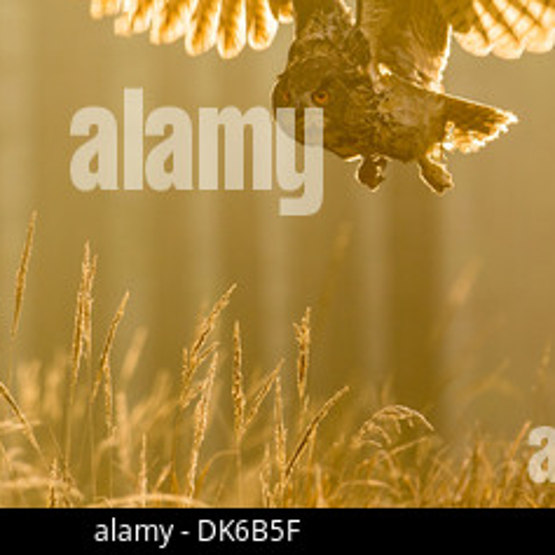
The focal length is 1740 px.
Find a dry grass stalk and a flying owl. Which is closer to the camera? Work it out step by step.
Dry grass stalk: pixel (22, 275), depth ≈ 385.5 cm
Flying owl: pixel (389, 19), depth ≈ 435.2 cm
Depths: 385.5 < 435.2
Closer to the camera: dry grass stalk
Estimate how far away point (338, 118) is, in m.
4.064
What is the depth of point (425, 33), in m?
4.441
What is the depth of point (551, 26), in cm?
441.1
